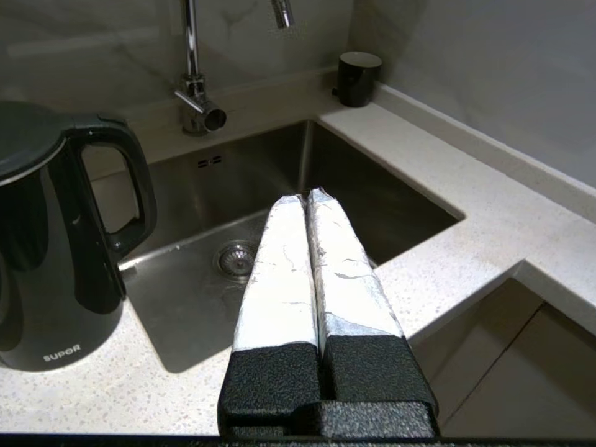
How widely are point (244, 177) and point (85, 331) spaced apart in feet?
1.745

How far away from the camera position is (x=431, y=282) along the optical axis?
555 millimetres

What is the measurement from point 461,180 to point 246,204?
1.472ft

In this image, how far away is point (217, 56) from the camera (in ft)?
2.606

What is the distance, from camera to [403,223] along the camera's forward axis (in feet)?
2.573

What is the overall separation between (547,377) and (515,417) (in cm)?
13.2

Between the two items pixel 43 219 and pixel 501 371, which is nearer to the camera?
pixel 43 219

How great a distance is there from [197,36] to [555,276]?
70.8 centimetres

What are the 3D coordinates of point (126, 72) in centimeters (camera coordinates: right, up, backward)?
(-30.6, 26.9, -69.9)

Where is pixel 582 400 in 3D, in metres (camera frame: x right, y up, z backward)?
(0.417, -0.261, -0.622)

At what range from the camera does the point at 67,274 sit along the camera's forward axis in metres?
0.348

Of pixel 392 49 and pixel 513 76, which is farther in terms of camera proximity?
pixel 392 49

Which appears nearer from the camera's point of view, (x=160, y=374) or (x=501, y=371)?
(x=160, y=374)

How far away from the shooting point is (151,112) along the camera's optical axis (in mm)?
767

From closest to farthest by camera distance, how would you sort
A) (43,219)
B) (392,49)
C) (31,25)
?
(43,219), (31,25), (392,49)

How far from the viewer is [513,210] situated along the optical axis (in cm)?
69.7

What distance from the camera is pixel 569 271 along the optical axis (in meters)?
0.600

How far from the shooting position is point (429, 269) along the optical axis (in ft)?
1.887

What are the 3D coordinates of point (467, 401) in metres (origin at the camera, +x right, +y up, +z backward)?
(0.338, -0.358, -0.829)

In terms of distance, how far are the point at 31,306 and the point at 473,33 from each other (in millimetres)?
795

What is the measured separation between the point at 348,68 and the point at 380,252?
1.303 ft

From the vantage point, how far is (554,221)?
2.243 ft

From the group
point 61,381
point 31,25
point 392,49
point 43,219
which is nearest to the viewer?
point 43,219
